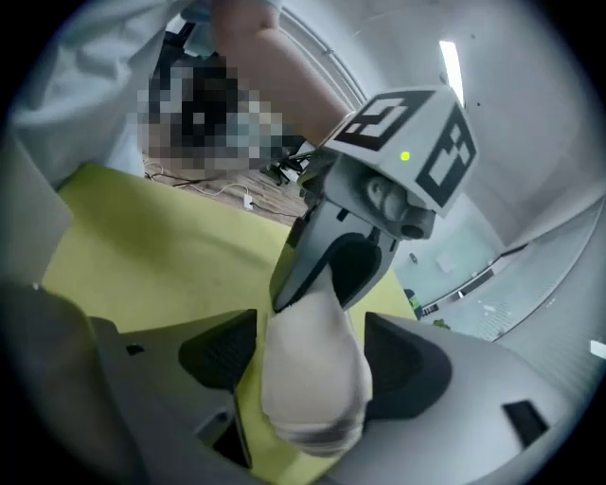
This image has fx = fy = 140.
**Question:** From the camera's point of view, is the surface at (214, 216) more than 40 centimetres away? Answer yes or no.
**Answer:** no

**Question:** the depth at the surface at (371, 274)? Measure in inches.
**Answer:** roughly 5.5 inches

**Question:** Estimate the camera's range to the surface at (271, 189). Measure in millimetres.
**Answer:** roughly 2017 millimetres

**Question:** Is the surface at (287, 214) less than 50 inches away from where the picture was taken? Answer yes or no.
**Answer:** no

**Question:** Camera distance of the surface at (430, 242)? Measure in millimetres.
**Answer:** roughly 1927 millimetres

